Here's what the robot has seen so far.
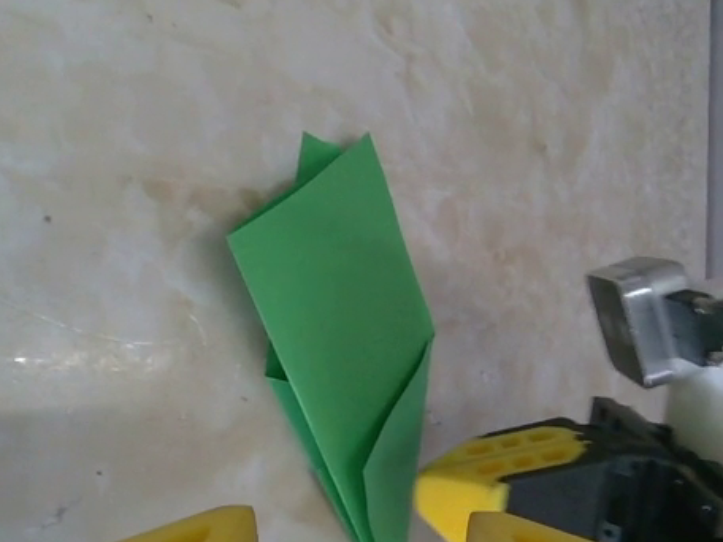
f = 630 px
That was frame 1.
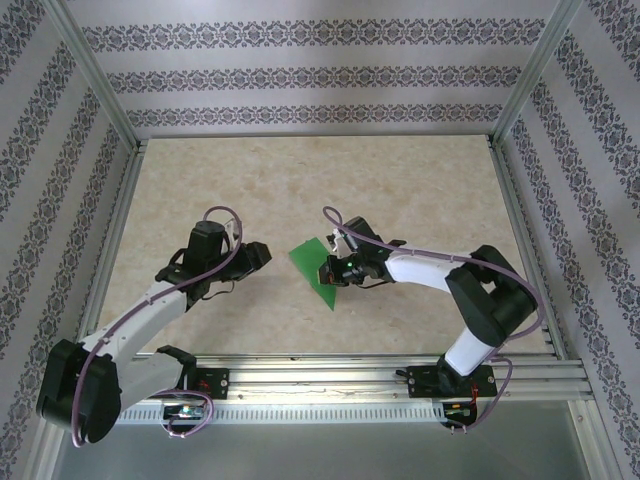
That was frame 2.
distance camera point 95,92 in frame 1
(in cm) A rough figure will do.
Approx. 19 centimeters
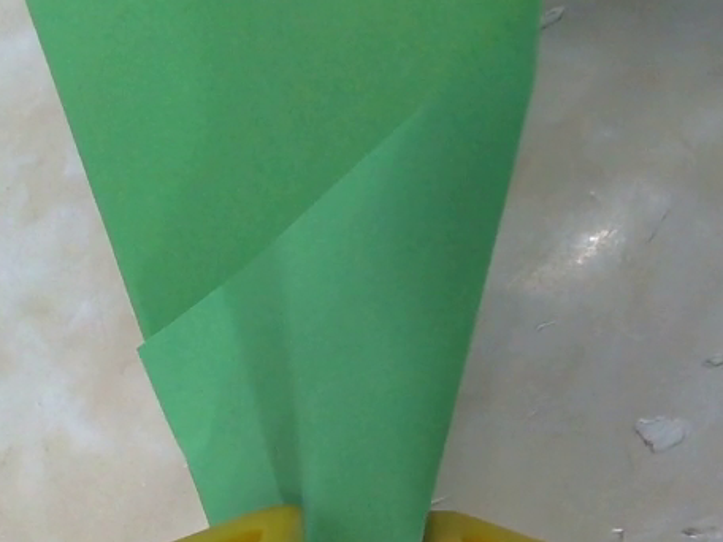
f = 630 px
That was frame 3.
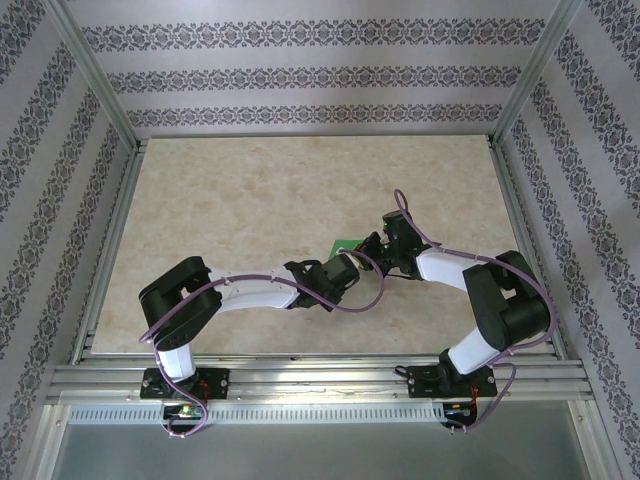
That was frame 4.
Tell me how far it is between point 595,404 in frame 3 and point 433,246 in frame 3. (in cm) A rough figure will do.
Approx. 5 centimeters
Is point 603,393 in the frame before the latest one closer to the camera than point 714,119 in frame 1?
Yes
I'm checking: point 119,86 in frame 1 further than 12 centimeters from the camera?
Yes
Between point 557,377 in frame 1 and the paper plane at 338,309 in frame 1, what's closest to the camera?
The paper plane at 338,309 in frame 1
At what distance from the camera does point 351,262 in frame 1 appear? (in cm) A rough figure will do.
Approx. 25 centimeters
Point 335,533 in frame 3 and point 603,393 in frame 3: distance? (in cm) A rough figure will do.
Approx. 5 centimeters
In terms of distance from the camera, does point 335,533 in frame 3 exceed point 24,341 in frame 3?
No
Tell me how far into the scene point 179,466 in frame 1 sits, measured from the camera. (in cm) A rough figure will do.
Approx. 20 centimeters
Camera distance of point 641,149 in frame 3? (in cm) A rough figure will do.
Approx. 12 centimeters
